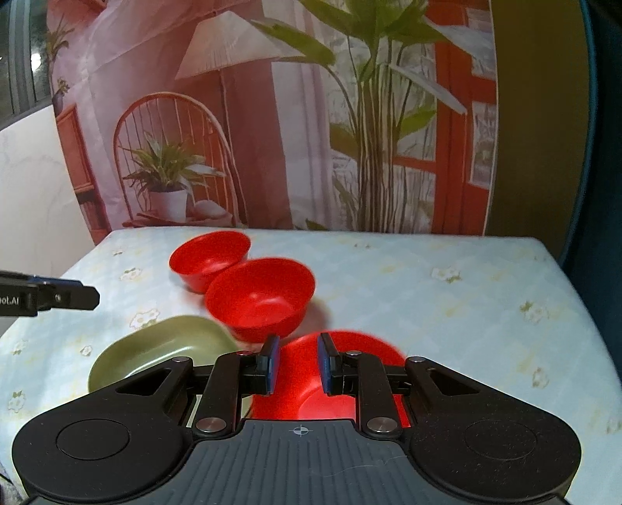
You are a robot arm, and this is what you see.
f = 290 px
The distance between the lens and point (x=353, y=298) is 34.7cm.
Measured from the camera, the farther of point (x=380, y=305) and point (x=149, y=331) is point (x=380, y=305).
From the lens, point (x=179, y=60) is about 45.4cm away.
